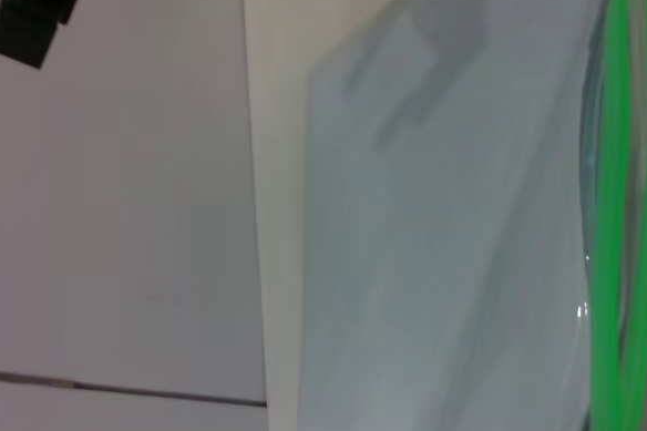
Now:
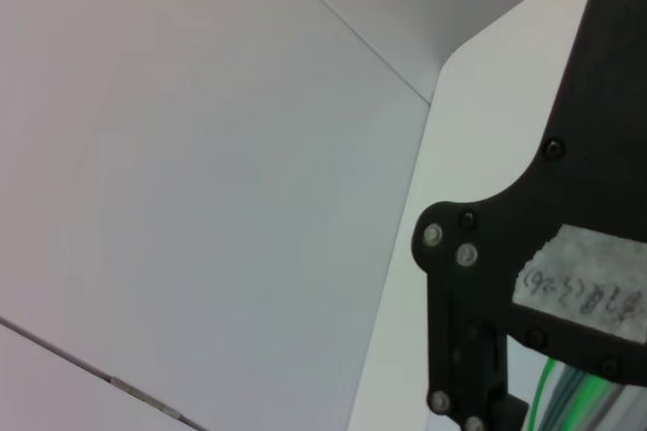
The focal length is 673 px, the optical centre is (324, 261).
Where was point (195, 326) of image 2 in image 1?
[57, 285]
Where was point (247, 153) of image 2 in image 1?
[49, 79]
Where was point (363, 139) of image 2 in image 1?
[180, 24]
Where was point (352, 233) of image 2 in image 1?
[202, 130]
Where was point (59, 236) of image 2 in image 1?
out of view
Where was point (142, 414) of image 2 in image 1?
[30, 396]
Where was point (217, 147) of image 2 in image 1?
[11, 83]
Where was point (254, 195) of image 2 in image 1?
[74, 123]
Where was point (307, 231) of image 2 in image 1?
[150, 143]
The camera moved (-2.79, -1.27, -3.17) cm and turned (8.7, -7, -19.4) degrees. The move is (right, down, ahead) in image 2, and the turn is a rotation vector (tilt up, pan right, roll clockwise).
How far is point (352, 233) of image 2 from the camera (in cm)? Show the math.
Match in image 1: (202, 130)
Lens distortion: small
With the camera's turn undone = (202, 130) rotated by (-8.7, 7, 19.4) degrees = (318, 215)
Parallax in x = 318 - 352 = -34 px
Pixels from centre = 318 - 324 = -6 px
Depth = (focal length * move right - pixels from centre * move ahead) / parallax = (673 * (-2.79) - (-6) * (-3.17)) / (-34) = (-1877.67 - 19.02) / (-34) = -1896.69 / (-34) = 55.8 cm
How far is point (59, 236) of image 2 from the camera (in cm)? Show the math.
Match in image 1: out of view, so can't triangulate
Depth: about 39.8 cm
